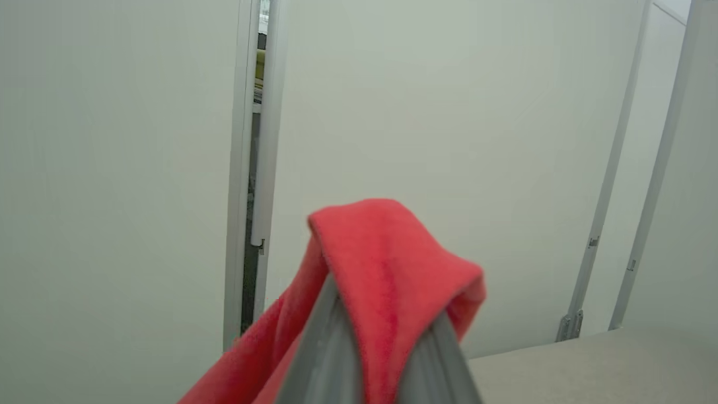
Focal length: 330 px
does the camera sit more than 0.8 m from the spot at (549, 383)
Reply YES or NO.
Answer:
NO
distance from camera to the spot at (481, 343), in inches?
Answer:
35.7 in or so.
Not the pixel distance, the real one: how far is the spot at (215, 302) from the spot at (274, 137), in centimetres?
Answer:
Roughly 32.7 cm.
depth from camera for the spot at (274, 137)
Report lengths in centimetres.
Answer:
57.7 cm.
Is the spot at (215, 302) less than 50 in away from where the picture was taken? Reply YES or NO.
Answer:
YES
